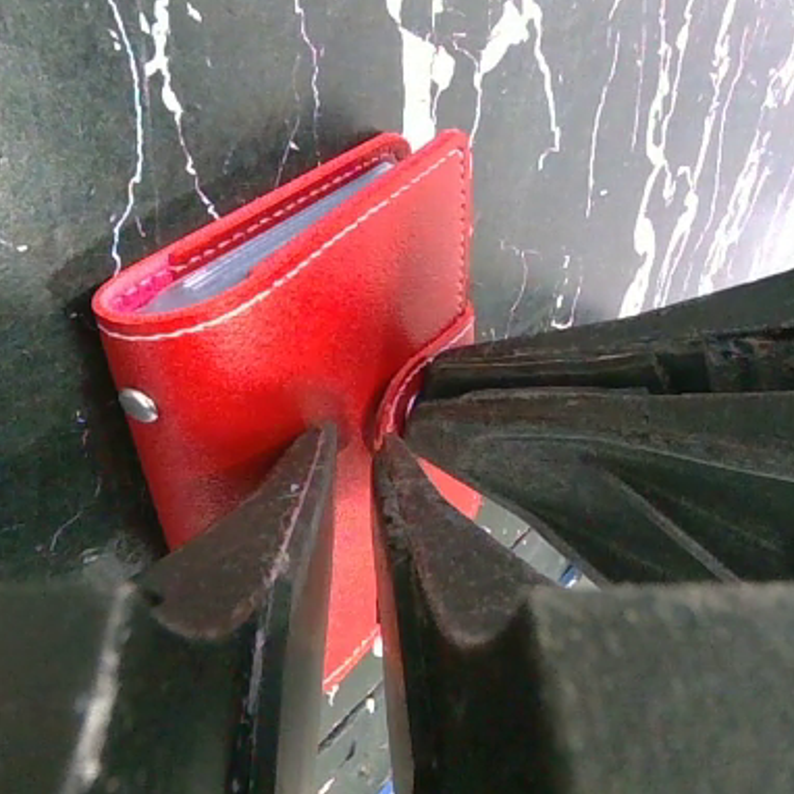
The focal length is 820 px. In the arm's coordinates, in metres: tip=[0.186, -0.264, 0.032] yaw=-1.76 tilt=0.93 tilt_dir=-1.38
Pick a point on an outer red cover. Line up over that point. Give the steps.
Outer red cover: at (339, 314)
Spot straight below the gripper: (341, 445)
Gap right in the picture ≈ 0.000 m
Gap up in the picture ≈ 0.027 m
Picture right, in the arm's axes = (cos(yaw), sin(yaw)) = (cos(-1.76), sin(-1.76)) = (-0.188, -0.982)
Picture up, in the arm's axes = (-sin(yaw), cos(yaw)) = (0.982, -0.188)
Move = gap right × picture right + gap up × picture up = 0.000 × (-0.188, -0.982) + 0.027 × (0.982, -0.188) = (0.027, -0.005) m
New position = tip + move = (0.186, -0.264) + (0.027, -0.005) = (0.213, -0.269) m
Length of the move = √(0.027² + (-0.005)²) = 0.027 m
Lined up before the move (within 0.02 m)? 0.027 ≥ 0.02, so no
